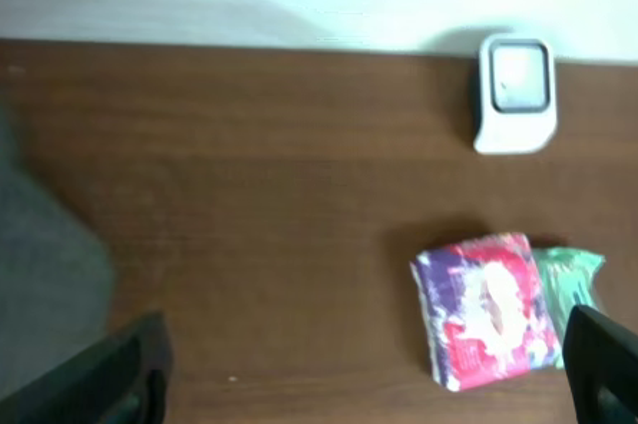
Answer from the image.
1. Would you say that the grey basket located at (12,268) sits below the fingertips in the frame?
no
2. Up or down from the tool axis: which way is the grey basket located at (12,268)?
down
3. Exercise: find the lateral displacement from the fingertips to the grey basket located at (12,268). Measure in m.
left by 0.23 meters
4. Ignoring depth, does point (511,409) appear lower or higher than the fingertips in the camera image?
lower
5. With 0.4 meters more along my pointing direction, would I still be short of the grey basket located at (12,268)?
no
